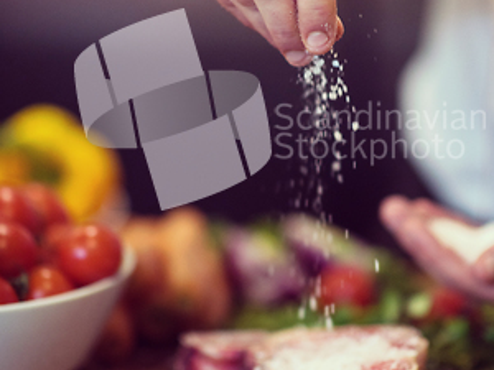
The camera sees the red tomato at (88, 254) at a depth of 72 cm.
To grasp the red tomato at (88, 254), the gripper must open about 3 cm.
